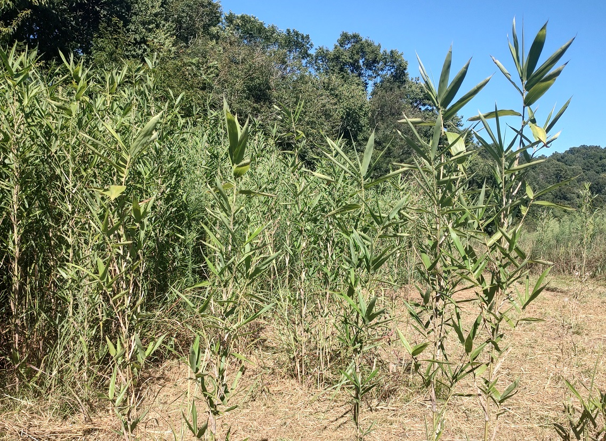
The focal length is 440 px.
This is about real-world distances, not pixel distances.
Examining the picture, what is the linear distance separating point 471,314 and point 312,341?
310cm

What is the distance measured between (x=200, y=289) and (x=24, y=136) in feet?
6.56

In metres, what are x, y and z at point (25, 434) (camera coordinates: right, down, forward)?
(-1.46, 1.12, 2.29)

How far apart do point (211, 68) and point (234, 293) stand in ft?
47.8

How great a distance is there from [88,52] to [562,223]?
53.3 feet

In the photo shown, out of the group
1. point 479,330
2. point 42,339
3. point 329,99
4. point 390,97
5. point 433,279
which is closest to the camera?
point 433,279

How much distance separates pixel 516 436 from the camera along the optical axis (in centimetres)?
262

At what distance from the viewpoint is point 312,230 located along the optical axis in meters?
3.10

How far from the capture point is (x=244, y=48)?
1830 cm

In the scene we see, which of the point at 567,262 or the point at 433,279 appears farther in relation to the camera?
the point at 567,262

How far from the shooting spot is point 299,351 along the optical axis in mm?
3197

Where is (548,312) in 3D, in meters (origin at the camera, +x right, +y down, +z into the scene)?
(3.31, 1.24, 5.88)

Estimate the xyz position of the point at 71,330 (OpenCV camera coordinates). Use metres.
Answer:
(-1.29, 0.62, 2.44)

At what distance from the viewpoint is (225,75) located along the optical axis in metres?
16.8

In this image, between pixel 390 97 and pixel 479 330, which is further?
pixel 390 97

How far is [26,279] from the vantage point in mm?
2697

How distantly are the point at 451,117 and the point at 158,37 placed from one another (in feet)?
52.7

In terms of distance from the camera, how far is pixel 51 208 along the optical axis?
8.49ft

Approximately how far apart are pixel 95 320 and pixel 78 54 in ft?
52.0

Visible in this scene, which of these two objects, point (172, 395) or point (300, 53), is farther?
point (300, 53)

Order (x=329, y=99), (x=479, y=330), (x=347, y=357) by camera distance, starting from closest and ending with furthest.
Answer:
(x=347, y=357) < (x=479, y=330) < (x=329, y=99)

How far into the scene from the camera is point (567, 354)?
13.9 ft

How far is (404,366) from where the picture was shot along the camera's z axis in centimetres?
321
